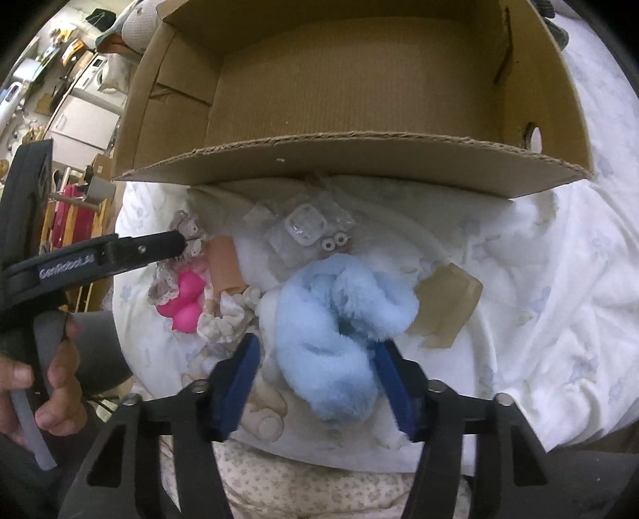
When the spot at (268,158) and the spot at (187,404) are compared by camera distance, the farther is the spot at (268,158).
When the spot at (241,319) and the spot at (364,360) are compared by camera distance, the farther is the spot at (241,319).
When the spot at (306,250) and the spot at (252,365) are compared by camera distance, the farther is the spot at (306,250).
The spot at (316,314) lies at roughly 107mm from the camera.
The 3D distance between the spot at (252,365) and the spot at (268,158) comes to 98mm.
